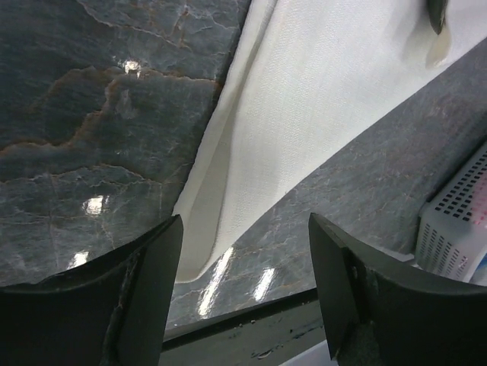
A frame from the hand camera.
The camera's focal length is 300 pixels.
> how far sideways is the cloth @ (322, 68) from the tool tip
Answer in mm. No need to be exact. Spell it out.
forty-nine millimetres to the right
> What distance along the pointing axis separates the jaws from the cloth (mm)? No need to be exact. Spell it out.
ninety-seven millimetres
